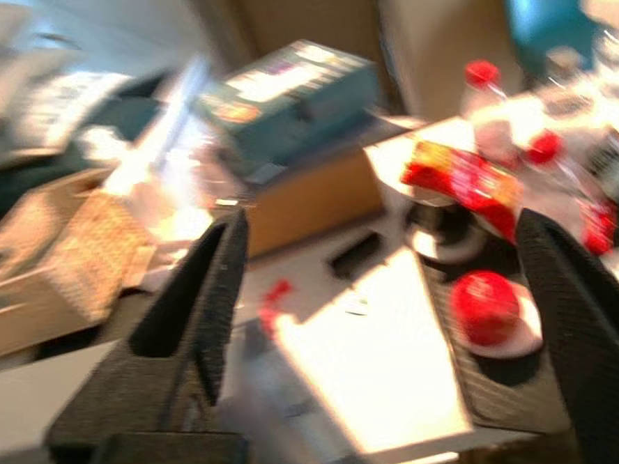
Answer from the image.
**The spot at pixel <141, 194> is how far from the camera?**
85.7 cm

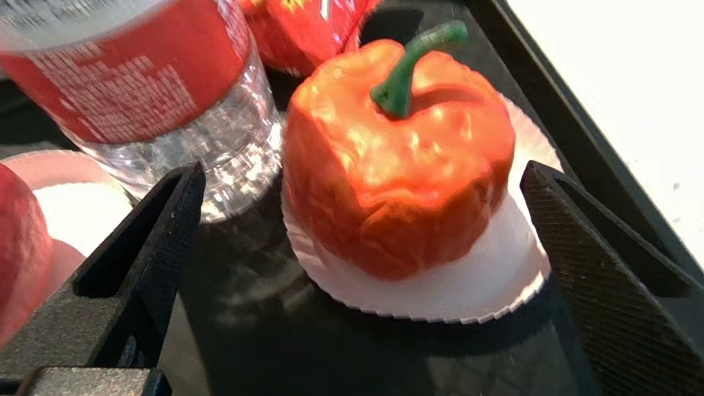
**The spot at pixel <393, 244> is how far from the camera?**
11.9 cm

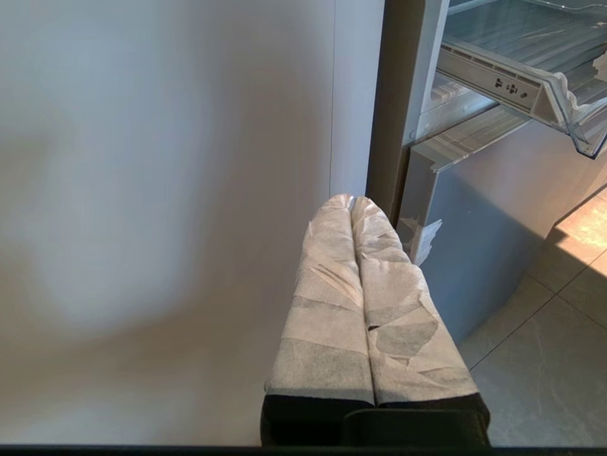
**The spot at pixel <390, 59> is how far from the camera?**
47.4 cm

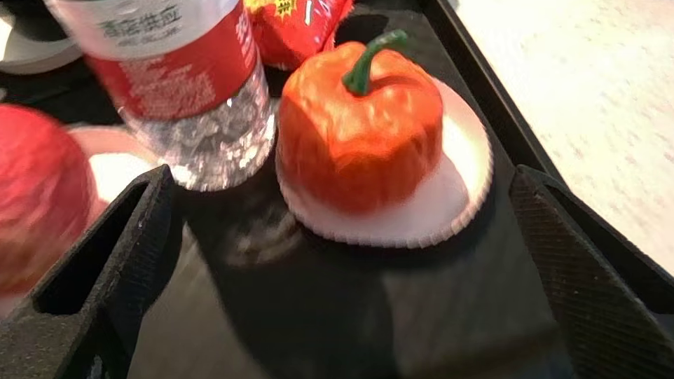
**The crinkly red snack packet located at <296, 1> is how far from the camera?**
23.8 cm

